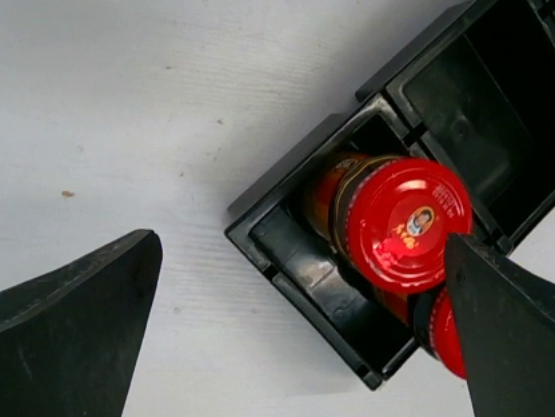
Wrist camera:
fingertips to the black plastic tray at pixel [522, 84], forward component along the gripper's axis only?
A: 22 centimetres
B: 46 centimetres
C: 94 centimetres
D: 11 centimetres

A: 22 centimetres

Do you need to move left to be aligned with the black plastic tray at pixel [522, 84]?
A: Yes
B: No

B: No

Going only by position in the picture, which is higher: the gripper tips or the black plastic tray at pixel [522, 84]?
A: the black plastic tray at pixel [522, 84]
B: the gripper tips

A: the black plastic tray at pixel [522, 84]

